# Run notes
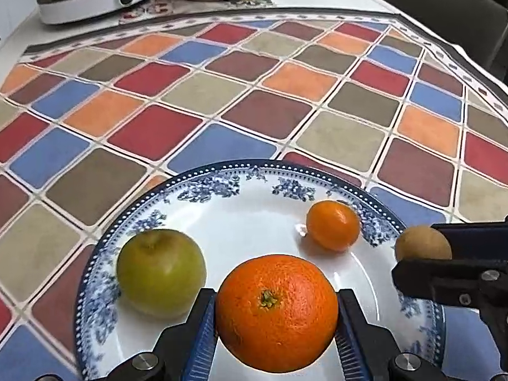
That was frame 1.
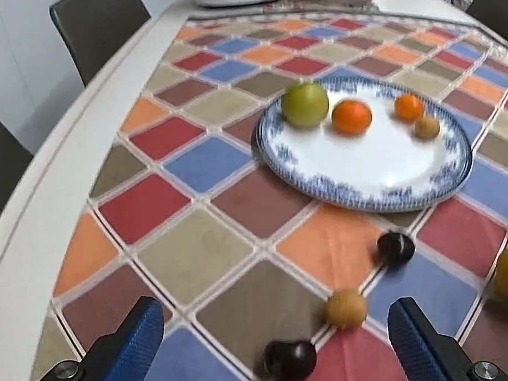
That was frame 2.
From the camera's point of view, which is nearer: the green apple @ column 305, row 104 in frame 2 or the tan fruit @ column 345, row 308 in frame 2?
The tan fruit.
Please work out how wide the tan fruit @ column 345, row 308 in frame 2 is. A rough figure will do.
About 26 mm.
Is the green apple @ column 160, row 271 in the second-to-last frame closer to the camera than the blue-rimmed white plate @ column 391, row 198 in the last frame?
Yep.
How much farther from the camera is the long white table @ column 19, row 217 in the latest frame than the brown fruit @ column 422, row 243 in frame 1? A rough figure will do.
146 mm.
